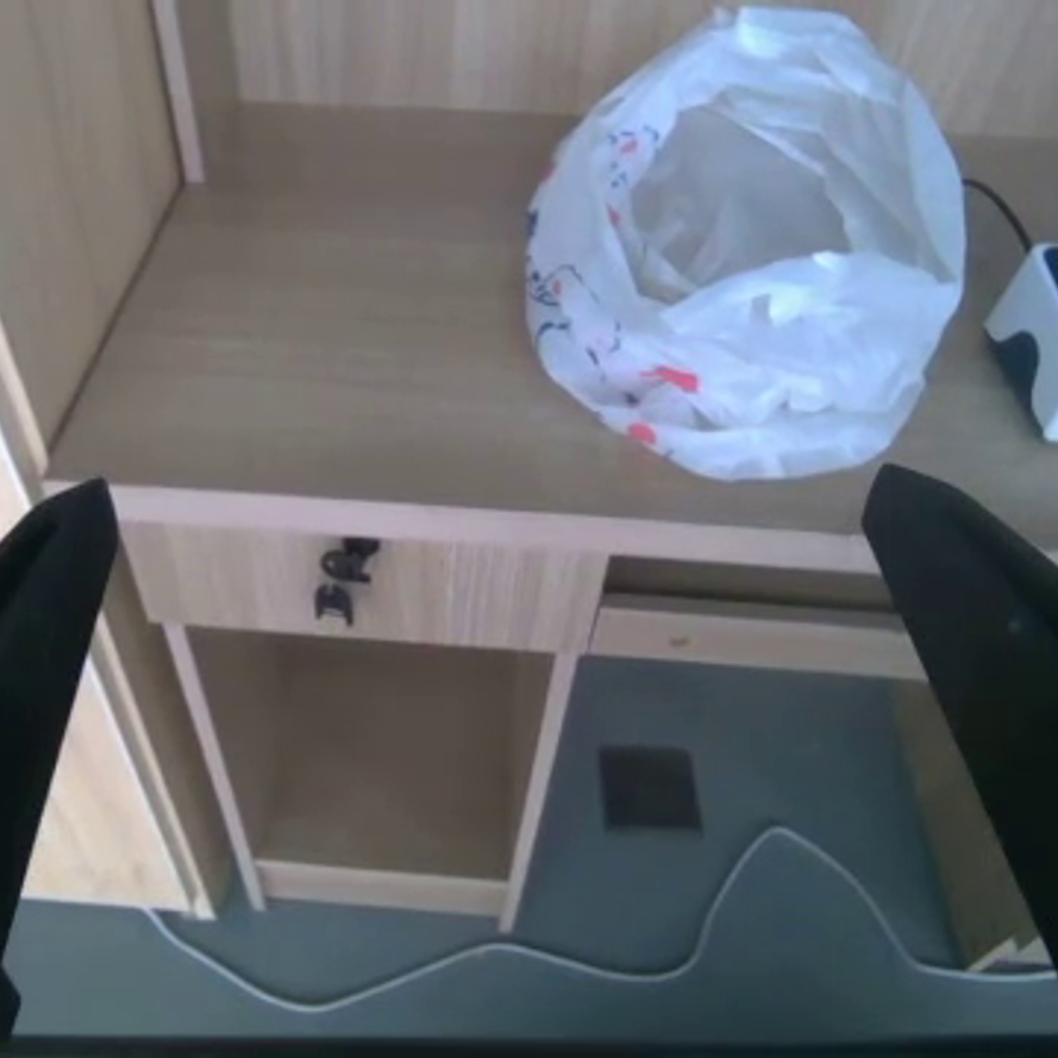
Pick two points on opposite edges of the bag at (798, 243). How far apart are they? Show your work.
Actual span ≈ 24.1 cm
Endpoints: (530, 243), (962, 243)
Span in the image = 962 - 530 = 432 px
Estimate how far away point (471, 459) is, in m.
0.554
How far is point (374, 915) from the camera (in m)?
1.071
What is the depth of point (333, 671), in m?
1.129
